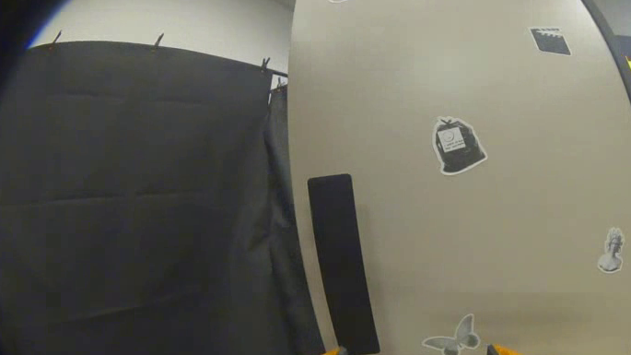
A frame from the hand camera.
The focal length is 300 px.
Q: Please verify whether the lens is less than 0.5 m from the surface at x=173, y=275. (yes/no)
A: No.
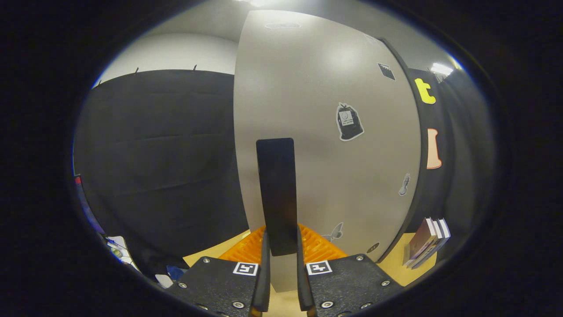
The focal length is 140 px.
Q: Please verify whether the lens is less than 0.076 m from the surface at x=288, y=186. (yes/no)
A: No.
